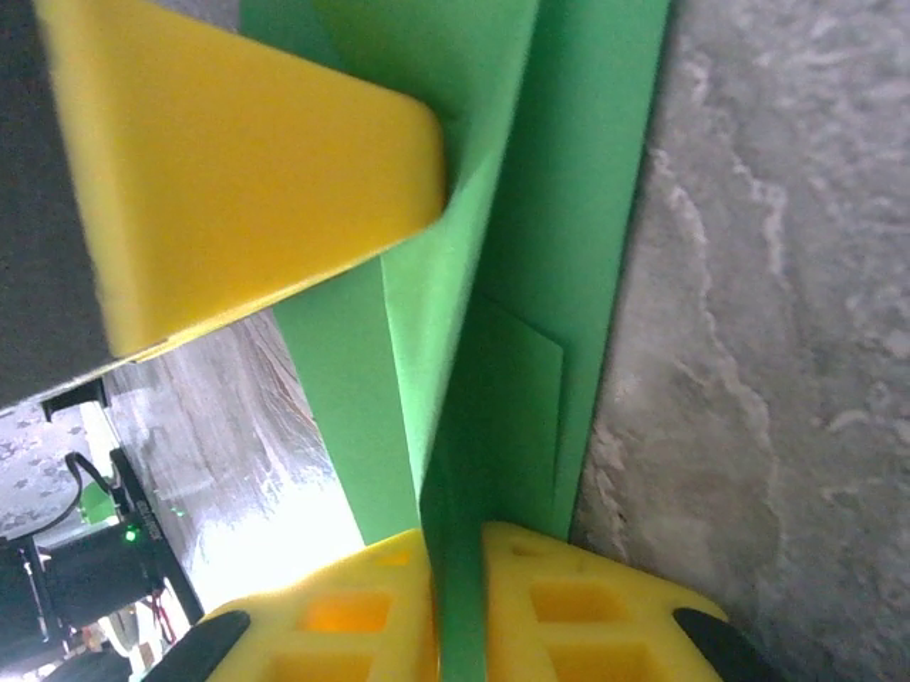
How far off are the gripper fingertips from the paper located at (562, 284)? Reply in plain English.
Answer: The paper located at (562, 284) lies roughly 5 centimetres from the fingertips.
